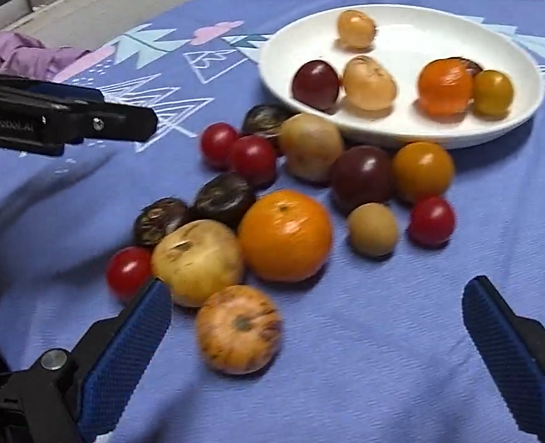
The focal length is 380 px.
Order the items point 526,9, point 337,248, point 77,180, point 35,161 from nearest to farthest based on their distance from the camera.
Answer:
point 337,248 → point 77,180 → point 35,161 → point 526,9

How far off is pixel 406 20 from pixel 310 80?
0.664 feet

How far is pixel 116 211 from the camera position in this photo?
0.251m

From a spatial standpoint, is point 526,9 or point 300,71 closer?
point 300,71

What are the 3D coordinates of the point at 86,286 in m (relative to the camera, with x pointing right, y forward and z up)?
(-0.114, 0.209, -0.042)

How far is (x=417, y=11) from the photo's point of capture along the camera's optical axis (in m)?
0.358

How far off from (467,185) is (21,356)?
0.302 m

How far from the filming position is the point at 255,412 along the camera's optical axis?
0.154m

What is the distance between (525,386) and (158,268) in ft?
0.513

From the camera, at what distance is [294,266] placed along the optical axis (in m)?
0.178

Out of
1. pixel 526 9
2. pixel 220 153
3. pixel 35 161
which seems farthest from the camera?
pixel 526 9

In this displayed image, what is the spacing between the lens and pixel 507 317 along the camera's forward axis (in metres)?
0.082

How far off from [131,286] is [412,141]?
0.182 metres

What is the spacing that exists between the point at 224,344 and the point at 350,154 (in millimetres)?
125

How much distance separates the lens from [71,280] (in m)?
0.213

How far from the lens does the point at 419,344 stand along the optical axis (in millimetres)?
165

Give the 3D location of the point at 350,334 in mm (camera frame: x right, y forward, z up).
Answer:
(37, 175, -55)

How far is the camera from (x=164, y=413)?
6.15 inches

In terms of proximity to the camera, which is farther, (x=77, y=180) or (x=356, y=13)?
(x=356, y=13)

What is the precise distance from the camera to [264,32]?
1.433ft

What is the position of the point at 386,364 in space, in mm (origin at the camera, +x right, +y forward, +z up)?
(51, 162, -68)

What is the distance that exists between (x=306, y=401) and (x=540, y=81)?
0.976 ft

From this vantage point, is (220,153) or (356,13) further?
(356,13)
